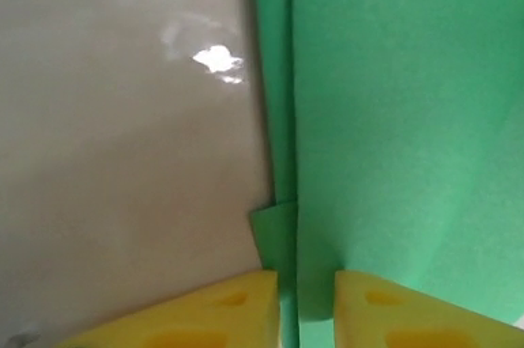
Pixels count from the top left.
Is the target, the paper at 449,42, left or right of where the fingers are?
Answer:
Right.
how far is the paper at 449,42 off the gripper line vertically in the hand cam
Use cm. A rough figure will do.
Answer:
Up: 4 cm.
